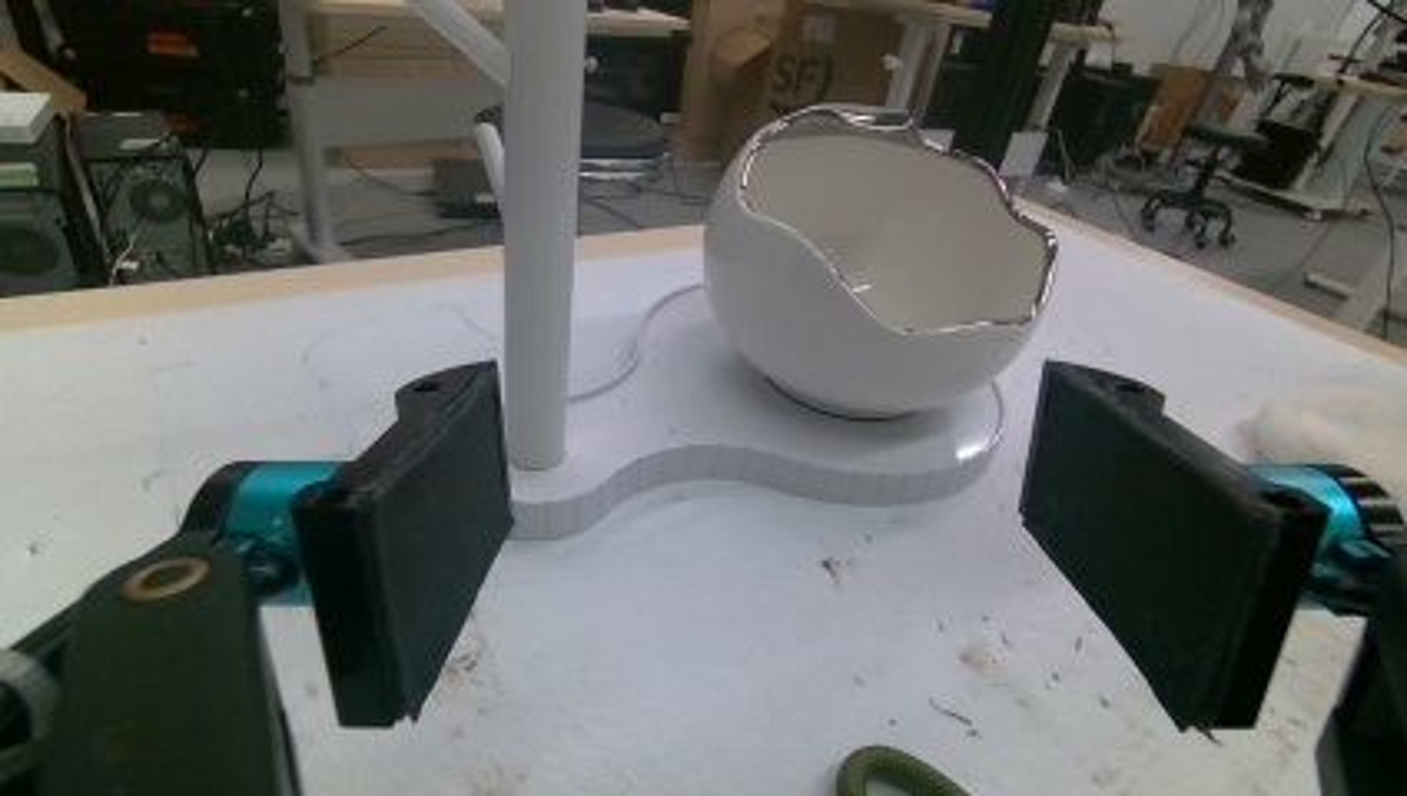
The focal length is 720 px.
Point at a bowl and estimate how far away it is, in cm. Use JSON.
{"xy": [881, 260], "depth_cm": 34.0}
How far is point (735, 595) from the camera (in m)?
0.225
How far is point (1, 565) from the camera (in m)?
0.194
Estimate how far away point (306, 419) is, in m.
0.264
